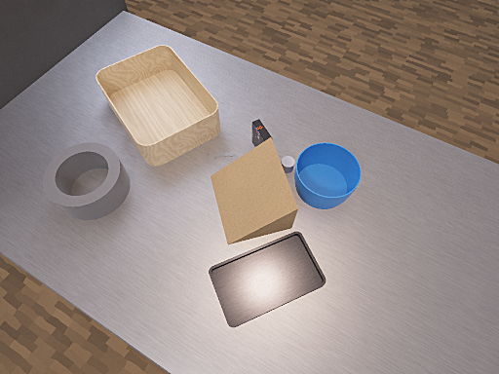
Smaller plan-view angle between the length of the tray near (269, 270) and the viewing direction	66 degrees
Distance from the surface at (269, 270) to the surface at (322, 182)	167 mm
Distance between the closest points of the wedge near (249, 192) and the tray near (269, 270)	10 mm
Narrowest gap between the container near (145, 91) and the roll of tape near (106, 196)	34 mm
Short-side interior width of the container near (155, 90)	140 mm
